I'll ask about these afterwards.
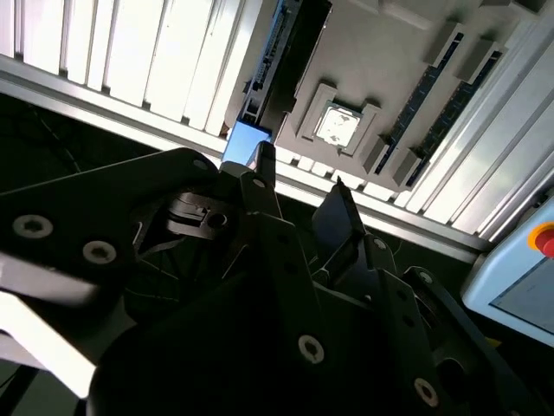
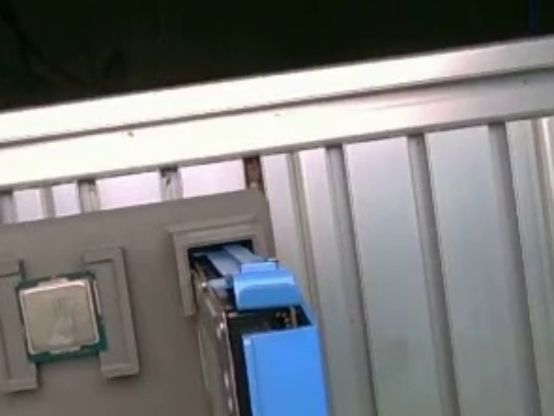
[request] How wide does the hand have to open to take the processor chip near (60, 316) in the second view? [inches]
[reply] 1.3 inches.
